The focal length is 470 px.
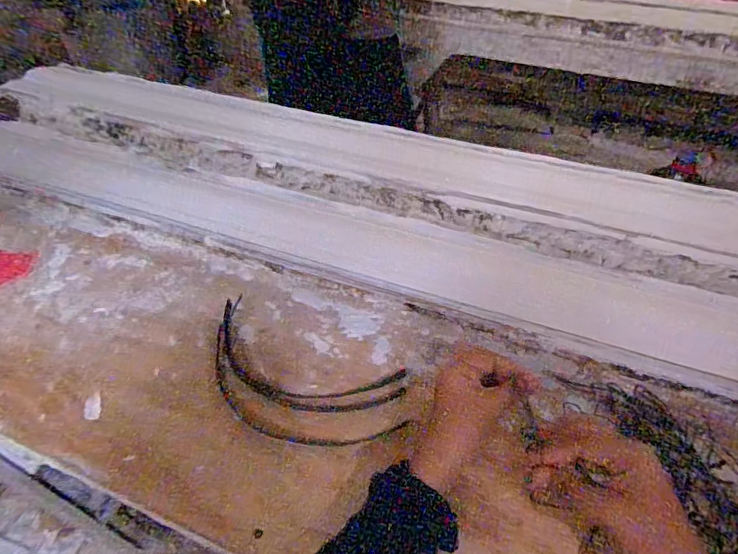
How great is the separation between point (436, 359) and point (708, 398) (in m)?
0.28

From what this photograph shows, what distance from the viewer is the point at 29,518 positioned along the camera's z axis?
1229 mm

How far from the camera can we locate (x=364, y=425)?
469 mm

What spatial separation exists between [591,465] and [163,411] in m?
0.43

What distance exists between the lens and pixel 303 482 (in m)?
0.44

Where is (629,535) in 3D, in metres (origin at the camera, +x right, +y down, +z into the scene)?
(0.221, 0.219, 0.377)

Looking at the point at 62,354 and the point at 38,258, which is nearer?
the point at 62,354

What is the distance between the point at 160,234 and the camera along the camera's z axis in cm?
67.7

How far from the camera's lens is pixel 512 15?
1282 mm

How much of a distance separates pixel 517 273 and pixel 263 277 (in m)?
0.33

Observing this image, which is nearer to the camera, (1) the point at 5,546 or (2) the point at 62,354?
(2) the point at 62,354

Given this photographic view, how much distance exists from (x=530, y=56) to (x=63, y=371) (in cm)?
132.2

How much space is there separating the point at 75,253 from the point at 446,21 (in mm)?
1151

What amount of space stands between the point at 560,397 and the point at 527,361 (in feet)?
0.17

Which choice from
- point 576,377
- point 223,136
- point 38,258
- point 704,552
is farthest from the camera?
point 223,136

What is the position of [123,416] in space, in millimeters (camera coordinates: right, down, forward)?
(-248, 143, 505)

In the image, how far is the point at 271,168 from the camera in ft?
2.45

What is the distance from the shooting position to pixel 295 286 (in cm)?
61.0

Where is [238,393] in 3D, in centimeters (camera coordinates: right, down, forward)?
(-13.5, 12.3, 50.8)

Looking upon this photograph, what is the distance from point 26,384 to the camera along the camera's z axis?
1.755 ft

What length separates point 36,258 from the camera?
2.226 ft

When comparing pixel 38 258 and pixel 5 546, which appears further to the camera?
pixel 5 546

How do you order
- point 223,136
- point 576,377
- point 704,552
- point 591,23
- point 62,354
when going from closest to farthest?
point 704,552, point 576,377, point 62,354, point 223,136, point 591,23
